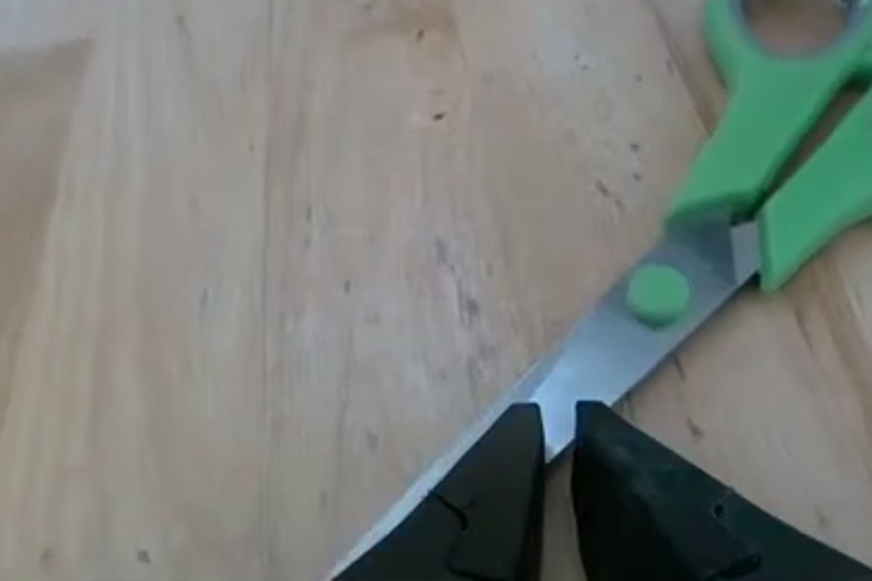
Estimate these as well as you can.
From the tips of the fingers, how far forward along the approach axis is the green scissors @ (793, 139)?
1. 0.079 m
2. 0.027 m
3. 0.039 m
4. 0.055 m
2.

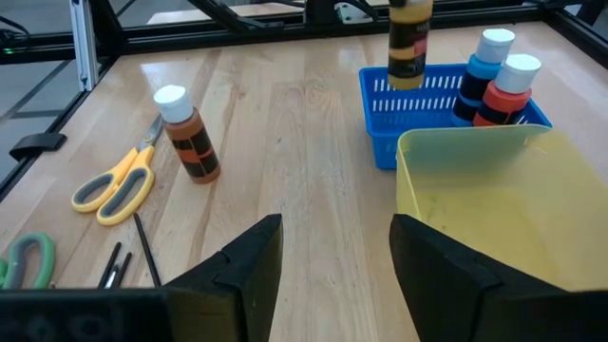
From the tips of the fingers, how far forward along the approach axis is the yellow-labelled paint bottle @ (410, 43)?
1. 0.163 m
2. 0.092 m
1.

